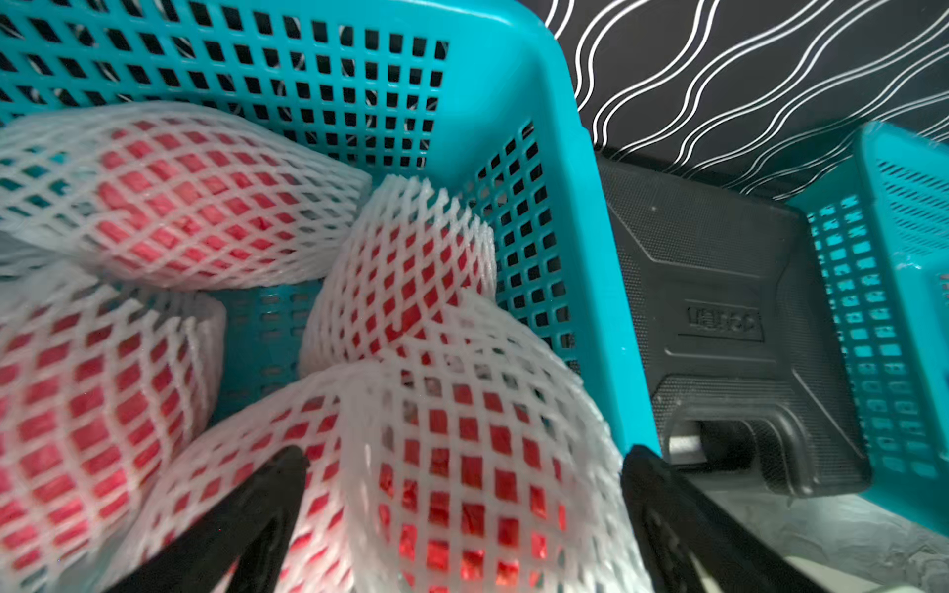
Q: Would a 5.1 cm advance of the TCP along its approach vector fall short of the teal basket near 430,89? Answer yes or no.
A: Yes
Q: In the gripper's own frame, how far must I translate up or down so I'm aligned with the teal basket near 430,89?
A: Up 9.3 cm
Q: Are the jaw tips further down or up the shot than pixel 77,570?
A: Up
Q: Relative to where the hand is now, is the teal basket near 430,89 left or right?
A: Left
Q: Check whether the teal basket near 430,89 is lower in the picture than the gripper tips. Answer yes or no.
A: No
